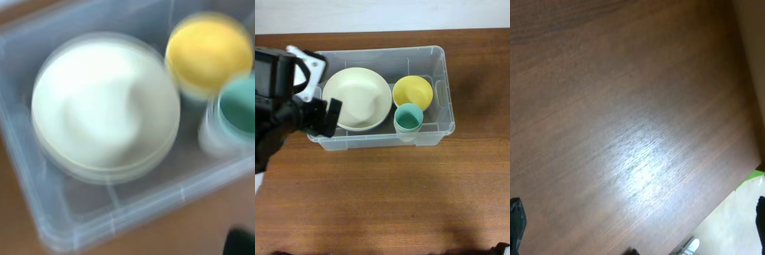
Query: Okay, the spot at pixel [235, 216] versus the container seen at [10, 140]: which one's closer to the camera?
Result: container seen at [10, 140]
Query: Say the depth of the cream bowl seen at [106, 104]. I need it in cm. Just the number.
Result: 44.8
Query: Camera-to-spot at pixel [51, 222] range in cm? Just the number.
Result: 30.8
